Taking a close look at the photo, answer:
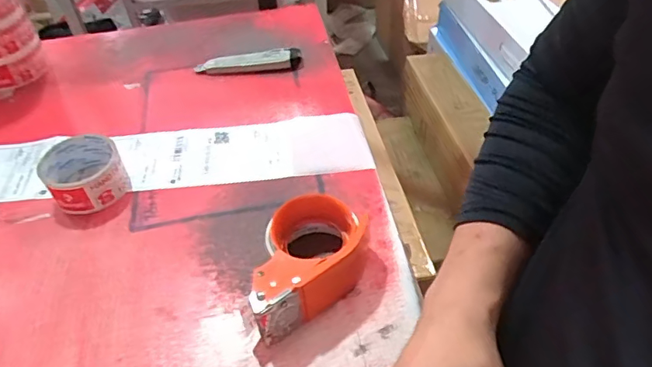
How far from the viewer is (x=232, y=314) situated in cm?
48.5

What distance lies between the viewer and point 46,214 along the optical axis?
1.885 ft

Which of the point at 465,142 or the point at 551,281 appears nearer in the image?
the point at 551,281

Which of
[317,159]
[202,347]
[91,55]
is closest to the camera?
[202,347]

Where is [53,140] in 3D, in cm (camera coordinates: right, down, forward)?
(-35.0, -5.6, 65.9)

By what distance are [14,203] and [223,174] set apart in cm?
24.0

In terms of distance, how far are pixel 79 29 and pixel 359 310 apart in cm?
150.4

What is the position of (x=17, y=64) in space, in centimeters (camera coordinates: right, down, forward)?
(-44.1, -17.0, 73.2)

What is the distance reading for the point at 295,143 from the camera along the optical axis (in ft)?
2.105

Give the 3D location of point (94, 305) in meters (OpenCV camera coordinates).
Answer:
(-0.225, 0.118, 0.497)

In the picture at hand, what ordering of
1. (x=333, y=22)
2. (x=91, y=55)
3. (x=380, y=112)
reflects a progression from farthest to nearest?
(x=333, y=22)
(x=380, y=112)
(x=91, y=55)

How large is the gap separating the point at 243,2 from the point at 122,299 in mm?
1461

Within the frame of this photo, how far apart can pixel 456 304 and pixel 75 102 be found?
0.607 metres

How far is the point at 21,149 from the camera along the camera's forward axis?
655 mm

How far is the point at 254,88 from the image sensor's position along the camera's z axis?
0.729m

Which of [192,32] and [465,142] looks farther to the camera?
[465,142]

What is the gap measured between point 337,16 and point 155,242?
1994mm

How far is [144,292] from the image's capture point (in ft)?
1.650

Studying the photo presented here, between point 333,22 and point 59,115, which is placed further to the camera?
point 333,22

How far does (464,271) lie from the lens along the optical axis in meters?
0.322

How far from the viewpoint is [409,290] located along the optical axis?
0.494m

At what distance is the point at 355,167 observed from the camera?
612 mm

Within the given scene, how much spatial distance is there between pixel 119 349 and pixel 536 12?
97.7 cm
